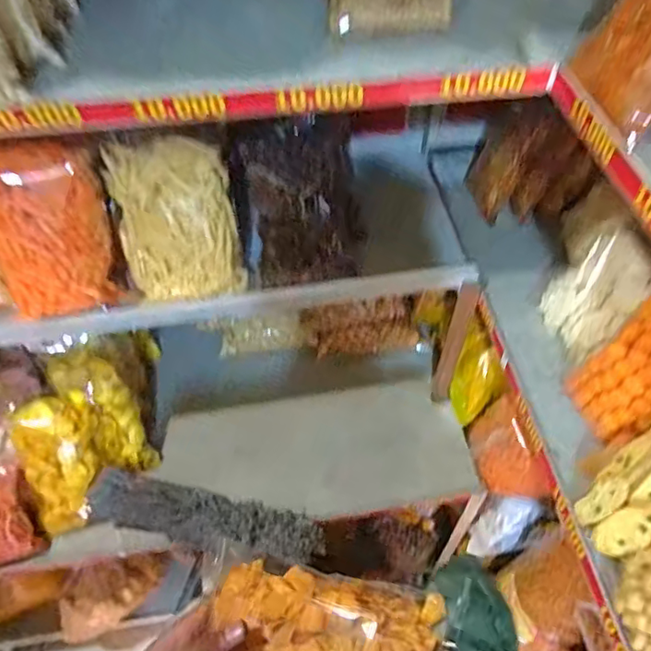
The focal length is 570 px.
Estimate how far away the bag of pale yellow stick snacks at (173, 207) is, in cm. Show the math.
Edges: (156, 135), (188, 300)
Actual size ~ 23.4 cm
Size in pixels = sqrt((188 - 156)**2 + (300 - 135)**2) = 168 px
Depth = focal length * actual size / size in pixels = 570 * 23.4 / 168 = 79.4 cm
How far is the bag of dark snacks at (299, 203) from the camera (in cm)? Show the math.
Edges: (289, 119), (315, 282)
Actual size ~ 24.1 cm
Size in pixels = sqrt((315 - 289)**2 + (282 - 119)**2) = 165 px
Depth = focal length * actual size / size in pixels = 570 * 24.1 / 165 = 83.3 cm
